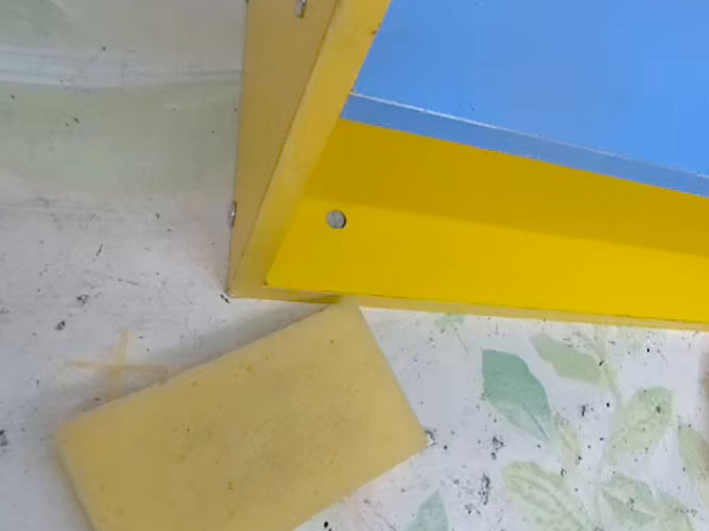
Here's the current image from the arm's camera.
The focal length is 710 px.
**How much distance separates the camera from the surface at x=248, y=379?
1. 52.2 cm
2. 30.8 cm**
2

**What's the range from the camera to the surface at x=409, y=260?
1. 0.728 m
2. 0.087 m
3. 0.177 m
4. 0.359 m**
4

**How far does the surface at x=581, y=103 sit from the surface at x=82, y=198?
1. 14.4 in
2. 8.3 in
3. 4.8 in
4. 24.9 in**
2

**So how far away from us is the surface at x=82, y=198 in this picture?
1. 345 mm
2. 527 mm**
1

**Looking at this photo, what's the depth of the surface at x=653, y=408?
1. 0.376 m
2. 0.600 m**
1

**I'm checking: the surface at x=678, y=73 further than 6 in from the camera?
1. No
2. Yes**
2

